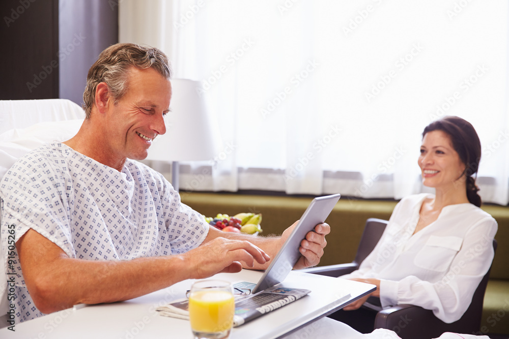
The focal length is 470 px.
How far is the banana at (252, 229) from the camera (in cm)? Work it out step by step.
Edge pixels: (240, 229), (261, 229)
True size ≈ 10.1 cm
Size in pixels = 261 − 240 = 21 px
Distance from the camera = focal length × true size / size in pixels = 470 × 10.1 / 21 = 226.0 cm
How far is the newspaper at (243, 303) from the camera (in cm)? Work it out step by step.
Edge pixels: (160, 314), (309, 291)
True size ≈ 34.0 cm
Size in pixels = √((309 − 160)² + (314 − 291)²) = 151 px
Distance from the camera = focal length × true size / size in pixels = 470 × 34.0 / 151 = 105.8 cm
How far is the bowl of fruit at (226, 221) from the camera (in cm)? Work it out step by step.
Edge pixels: (204, 219), (261, 219)
True size ≈ 26.6 cm
Size in pixels = 261 − 204 = 57 px
Distance from the camera = focal length × true size / size in pixels = 470 × 26.6 / 57 = 219.3 cm
